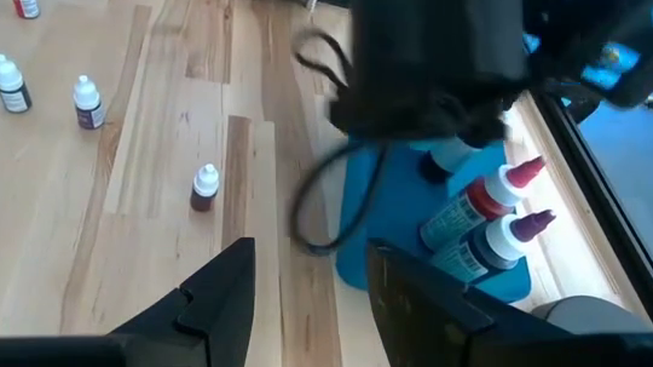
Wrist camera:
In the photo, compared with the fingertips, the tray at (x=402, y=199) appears higher.
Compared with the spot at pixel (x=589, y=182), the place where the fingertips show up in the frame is lower.
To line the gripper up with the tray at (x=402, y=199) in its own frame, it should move 10.3 centimeters right and 8.4 centimeters down.
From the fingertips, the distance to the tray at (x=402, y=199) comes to 27.5 centimeters.
